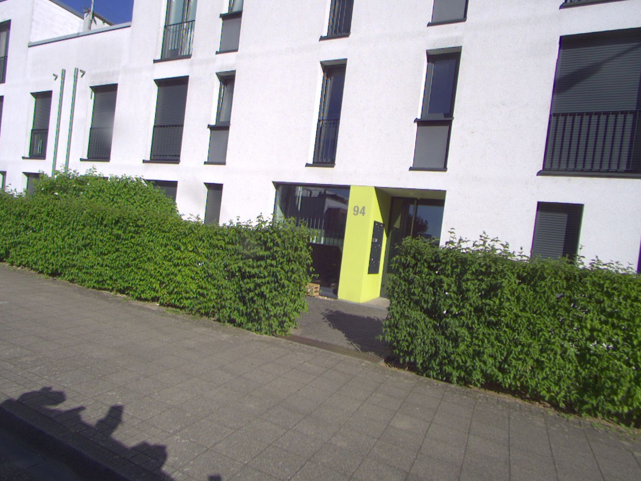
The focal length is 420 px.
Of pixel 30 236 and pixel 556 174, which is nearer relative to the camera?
pixel 556 174

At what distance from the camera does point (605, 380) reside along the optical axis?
4.32m

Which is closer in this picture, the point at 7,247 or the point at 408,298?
the point at 408,298

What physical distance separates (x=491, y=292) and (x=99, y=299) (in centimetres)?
591

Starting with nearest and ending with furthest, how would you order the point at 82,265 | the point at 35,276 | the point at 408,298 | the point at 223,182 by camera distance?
1. the point at 408,298
2. the point at 82,265
3. the point at 35,276
4. the point at 223,182

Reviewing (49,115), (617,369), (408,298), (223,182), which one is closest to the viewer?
(617,369)

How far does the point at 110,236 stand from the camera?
7.11m

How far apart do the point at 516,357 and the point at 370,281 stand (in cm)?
504

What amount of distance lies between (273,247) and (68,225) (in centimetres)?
465

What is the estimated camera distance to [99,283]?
737 centimetres

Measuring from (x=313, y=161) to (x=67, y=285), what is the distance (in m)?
5.76

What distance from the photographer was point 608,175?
720 centimetres

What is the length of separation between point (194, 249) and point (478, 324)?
13.7ft

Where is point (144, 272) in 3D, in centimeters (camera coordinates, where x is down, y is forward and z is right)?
(52, 682, -297)

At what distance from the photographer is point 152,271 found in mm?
6645

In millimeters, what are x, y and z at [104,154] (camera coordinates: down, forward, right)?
(-2690, 13146, -6992)

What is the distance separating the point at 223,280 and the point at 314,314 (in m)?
1.99

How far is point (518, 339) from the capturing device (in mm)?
4443

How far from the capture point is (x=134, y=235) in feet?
22.7

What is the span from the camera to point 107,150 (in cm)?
1313

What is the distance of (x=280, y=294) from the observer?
562 cm

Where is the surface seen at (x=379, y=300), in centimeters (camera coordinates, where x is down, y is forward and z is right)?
(136, 989, 139)
